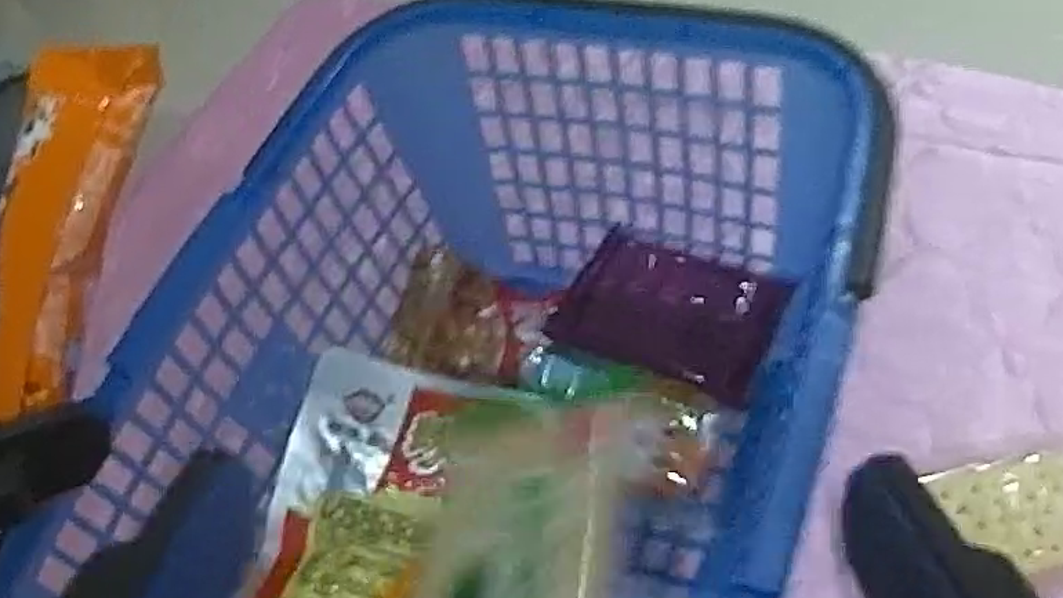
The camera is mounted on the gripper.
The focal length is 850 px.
Input: If the photo were cut vertically halfway between the orange stick packet at [86, 112] and the purple snack packet at [646, 305], would the orange stick packet at [86, 112] be on the left or right piece?
Output: left
Input: Suppose the orange stick packet at [86, 112] and the purple snack packet at [646, 305] traded spots. Would the orange stick packet at [86, 112] then be nearer the camera than the purple snack packet at [646, 305]?
Output: no
Input: Would a person facing the camera need to reach to their right to get the orange stick packet at [86, 112]?
Output: yes
Input: At a constant speed, which of the orange stick packet at [86, 112] or the purple snack packet at [646, 305] would the camera reach later if heading straight for it?
Output: the purple snack packet
